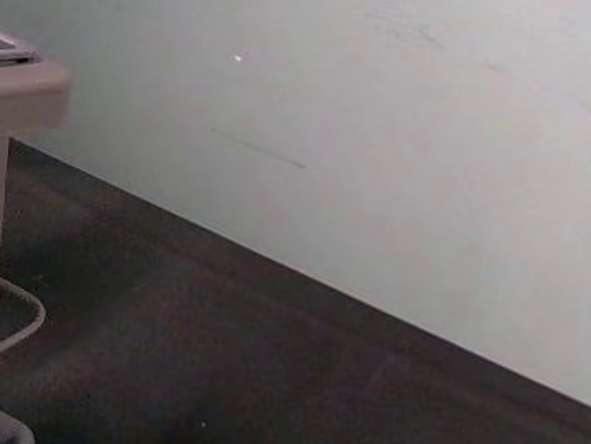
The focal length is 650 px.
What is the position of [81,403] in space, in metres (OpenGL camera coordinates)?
(-0.099, -0.085, -0.308)

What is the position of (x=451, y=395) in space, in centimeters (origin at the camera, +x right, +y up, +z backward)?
(9.0, -10.0, -36.8)

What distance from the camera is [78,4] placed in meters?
0.793

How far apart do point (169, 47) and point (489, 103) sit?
0.371 m

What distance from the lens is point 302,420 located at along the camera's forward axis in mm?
328

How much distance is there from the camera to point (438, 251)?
0.728 m

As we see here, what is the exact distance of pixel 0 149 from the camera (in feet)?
0.545

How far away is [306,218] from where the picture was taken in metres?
0.777

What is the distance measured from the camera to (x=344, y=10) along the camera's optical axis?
26.71 inches

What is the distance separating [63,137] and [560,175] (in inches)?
24.25

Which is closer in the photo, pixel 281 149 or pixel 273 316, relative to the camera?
pixel 273 316

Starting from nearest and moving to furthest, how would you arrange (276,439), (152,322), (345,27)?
1. (276,439)
2. (152,322)
3. (345,27)

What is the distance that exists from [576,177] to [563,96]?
8.4cm

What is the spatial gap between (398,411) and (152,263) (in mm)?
176

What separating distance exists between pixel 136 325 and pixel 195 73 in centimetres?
46.6

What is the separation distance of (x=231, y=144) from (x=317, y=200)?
122 mm

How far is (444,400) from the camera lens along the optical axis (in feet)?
1.194

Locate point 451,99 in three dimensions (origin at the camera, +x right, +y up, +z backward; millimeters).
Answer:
(162, 126, -666)

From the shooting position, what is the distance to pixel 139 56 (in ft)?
2.584

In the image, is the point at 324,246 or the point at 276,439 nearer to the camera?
the point at 276,439

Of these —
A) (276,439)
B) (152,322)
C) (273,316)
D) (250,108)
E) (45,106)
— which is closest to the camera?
(45,106)

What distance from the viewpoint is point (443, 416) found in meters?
0.352

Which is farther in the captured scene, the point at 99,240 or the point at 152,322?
the point at 99,240
